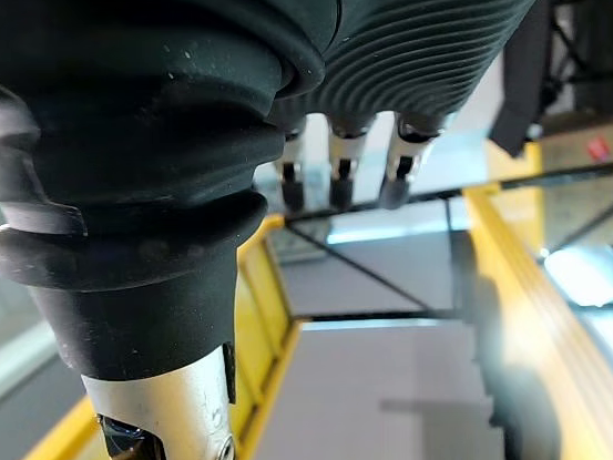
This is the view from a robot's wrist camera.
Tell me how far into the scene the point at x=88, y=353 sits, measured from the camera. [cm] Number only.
6.0

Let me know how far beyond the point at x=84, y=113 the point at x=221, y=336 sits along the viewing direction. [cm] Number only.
2.7

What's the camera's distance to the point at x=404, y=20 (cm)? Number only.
7.2

